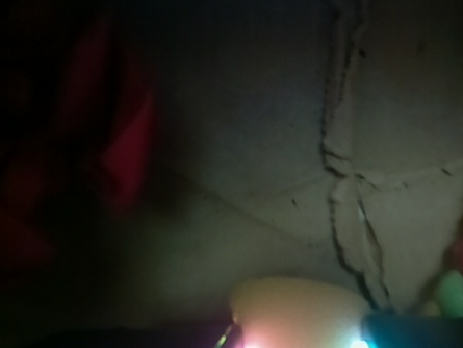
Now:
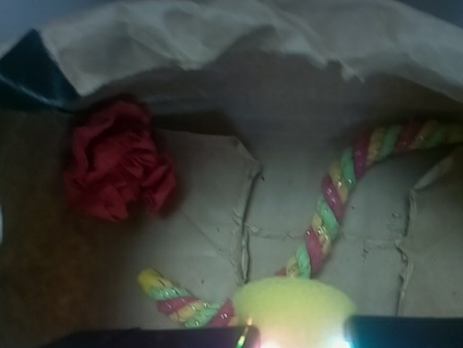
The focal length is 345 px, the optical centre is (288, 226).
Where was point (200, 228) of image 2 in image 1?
[256, 212]
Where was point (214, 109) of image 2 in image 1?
out of view
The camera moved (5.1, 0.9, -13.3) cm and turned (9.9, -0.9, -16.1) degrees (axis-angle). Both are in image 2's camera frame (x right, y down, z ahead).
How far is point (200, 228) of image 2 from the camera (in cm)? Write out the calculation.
Match in image 1: (256, 212)
Lens distortion: small
Corrected for the turn = (256, 212) rotated by (-9.9, 0.9, 16.1) degrees = (258, 263)
Parallax in x = 258 − 200 = 58 px
Pixels from centre = 258 − 288 = -30 px
Depth = (focal length × move right − pixels from centre × move ahead) ÷ parallax = (345 × 5.1 − (-30) × (-13.3)) ÷ 58 = (1759.5 − 399) ÷ 58 = 1360.5 ÷ 58 = 23.5 cm
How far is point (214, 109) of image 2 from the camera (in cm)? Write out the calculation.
Match in image 1: out of view, so can't triangulate
Depth ≈ 22.0 cm
